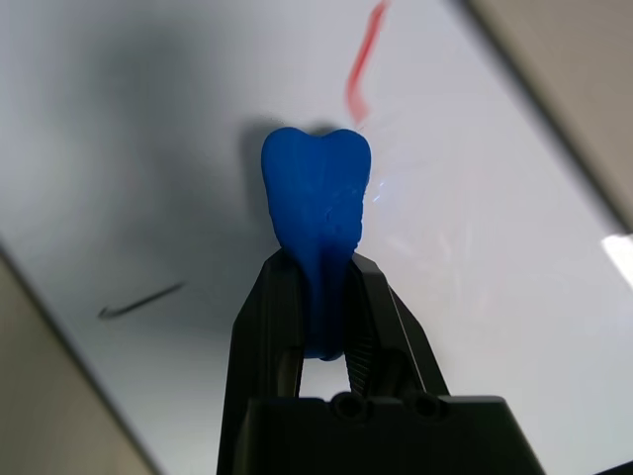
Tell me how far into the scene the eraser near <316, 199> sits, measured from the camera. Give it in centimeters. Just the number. 12.4
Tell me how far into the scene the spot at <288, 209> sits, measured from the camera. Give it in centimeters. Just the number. 12.2
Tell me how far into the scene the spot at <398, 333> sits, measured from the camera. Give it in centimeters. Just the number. 9.3
